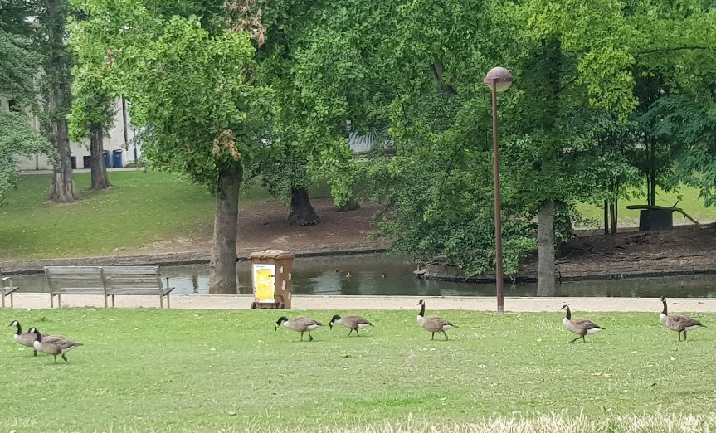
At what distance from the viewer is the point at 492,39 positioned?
2950 cm

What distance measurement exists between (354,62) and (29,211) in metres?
37.5

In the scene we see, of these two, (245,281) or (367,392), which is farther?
(245,281)

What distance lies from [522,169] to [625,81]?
15.0 feet

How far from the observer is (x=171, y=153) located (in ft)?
92.3

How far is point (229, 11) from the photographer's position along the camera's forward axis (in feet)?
94.1

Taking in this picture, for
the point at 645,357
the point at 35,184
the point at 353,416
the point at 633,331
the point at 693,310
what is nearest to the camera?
the point at 353,416

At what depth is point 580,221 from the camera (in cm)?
4147

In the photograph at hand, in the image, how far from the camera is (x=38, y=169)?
79.2 m

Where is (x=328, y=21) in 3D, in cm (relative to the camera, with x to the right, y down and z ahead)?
(-88, -572, 2883)

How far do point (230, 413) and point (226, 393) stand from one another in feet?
4.28

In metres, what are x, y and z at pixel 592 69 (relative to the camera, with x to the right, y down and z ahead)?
(6.53, -4.10, 27.05)

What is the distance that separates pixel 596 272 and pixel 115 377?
29943 mm

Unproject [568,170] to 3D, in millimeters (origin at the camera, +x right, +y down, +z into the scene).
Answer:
(6826, -1492, 31506)

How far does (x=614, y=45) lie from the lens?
27354 millimetres

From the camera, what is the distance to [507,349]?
1565cm

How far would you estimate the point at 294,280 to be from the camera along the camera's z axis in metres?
40.8

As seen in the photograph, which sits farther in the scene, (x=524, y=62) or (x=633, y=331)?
(x=524, y=62)

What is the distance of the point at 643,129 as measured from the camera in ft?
144

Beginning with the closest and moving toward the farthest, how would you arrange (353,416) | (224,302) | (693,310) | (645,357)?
(353,416)
(645,357)
(693,310)
(224,302)

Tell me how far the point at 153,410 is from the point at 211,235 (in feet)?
142

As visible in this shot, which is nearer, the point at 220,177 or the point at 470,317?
the point at 470,317

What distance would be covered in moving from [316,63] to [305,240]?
26.2 metres
